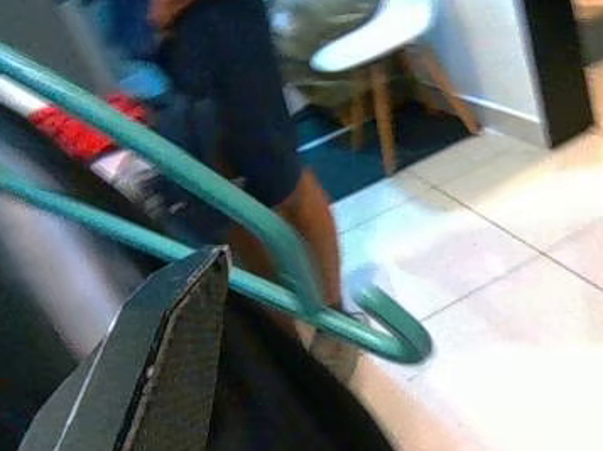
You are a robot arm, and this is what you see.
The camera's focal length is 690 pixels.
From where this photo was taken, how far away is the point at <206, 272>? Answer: Looks like 10.2 cm.
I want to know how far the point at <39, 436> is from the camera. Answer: The camera is 7.9 cm from the point at <39, 436>.
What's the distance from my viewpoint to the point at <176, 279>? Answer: That's 9.9 cm.
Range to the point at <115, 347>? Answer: It's about 8.7 cm away.
